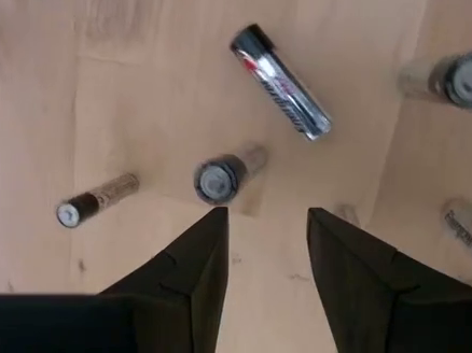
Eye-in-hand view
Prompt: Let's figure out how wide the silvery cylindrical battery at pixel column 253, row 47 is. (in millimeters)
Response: 12 millimeters

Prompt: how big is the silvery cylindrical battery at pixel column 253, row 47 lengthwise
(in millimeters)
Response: 49 millimeters

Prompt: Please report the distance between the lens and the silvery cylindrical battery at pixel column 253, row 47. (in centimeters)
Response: 12.8 centimeters

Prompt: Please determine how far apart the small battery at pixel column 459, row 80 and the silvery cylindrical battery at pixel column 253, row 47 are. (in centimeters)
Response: 6.9 centimeters

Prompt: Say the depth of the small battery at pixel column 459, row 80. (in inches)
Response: 3.3 inches

